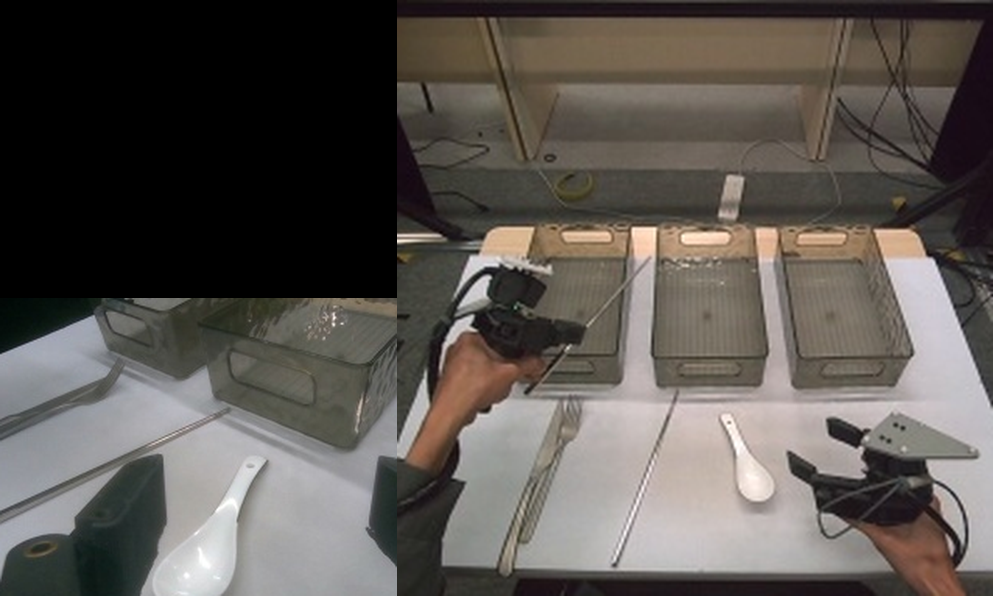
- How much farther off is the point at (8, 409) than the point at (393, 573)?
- 8.2 in
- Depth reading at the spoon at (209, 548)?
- 8.3 in
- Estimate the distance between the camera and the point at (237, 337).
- 10.5 in
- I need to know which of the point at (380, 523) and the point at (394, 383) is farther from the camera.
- The point at (394, 383)
